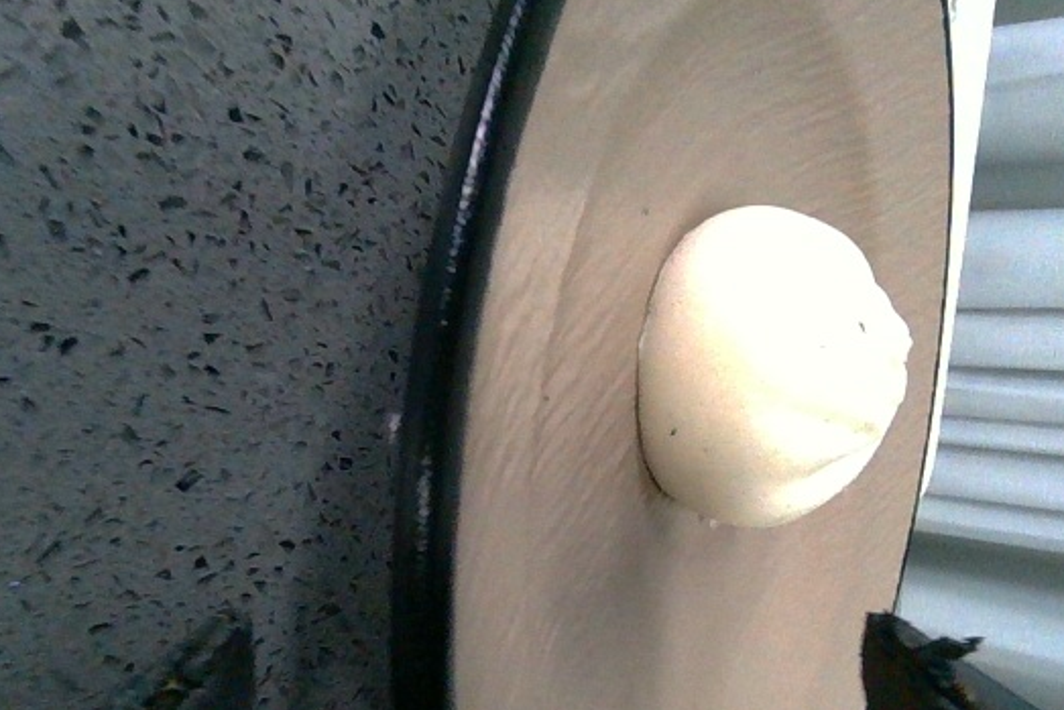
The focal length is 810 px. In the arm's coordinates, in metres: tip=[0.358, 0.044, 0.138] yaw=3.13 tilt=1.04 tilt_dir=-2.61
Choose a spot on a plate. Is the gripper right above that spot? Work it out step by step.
Plate: pixel (558, 629)
Where the gripper would land: (325, 594)
Gap right in the picture ≈ 0.026 m
Gap up in the picture ≈ -0.007 m
Picture right, in the arm's axes = (cos(yaw), sin(yaw)) = (cos(3.13), sin(3.13)) = (-1.000, 0.012)
Picture up, in the arm's axes = (-sin(yaw), cos(yaw)) = (-0.012, -1.000)
Move = gap right × picture right + gap up × picture up = 0.026 × (-1.000, 0.012) + (-0.007) × (-0.012, -1.000) = (-0.026, 0.007) m
Target = tip + move = (0.358, 0.044) + (-0.026, 0.007) = (0.332, 0.051) m
Distance to move = √((-0.026)² + 0.007²) = 0.027 m
Lined up (within 0.02 m)? 0.027 ≥ 0.02, so no
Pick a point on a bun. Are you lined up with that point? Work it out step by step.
Bun: pixel (772, 365)
Where the gripper would land: (325, 594)
Gap right in the picture ≈ 0.044 m
Gap up in the picture ≈ 0.036 m
Picture right, in the arm's axes = (cos(yaw), sin(yaw)) = (cos(3.13), sin(3.13)) = (-1.000, 0.012)
Picture up, in the arm's axes = (-sin(yaw), cos(yaw)) = (-0.012, -1.000)
Move = gap right × picture right + gap up × picture up = 0.044 × (-1.000, 0.012) + 0.036 × (-0.012, -1.000) = (-0.044, -0.035) m
Target = tip + move = (0.358, 0.044) + (-0.044, -0.035) = (0.314, 0.009) m
Distance to move = √((-0.044)² + (-0.035)²) = 0.056 m
Lined up (within 0.02 m)? 0.056 ≥ 0.02, so no
